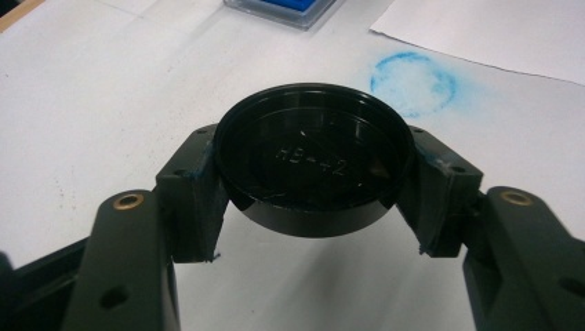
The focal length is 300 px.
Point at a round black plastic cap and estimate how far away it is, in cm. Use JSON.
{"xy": [313, 144], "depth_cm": 10.7}
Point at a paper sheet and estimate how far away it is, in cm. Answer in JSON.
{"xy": [520, 36], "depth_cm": 17.1}
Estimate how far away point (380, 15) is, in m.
0.204
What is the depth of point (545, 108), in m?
0.147
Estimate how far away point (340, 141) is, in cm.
10.8
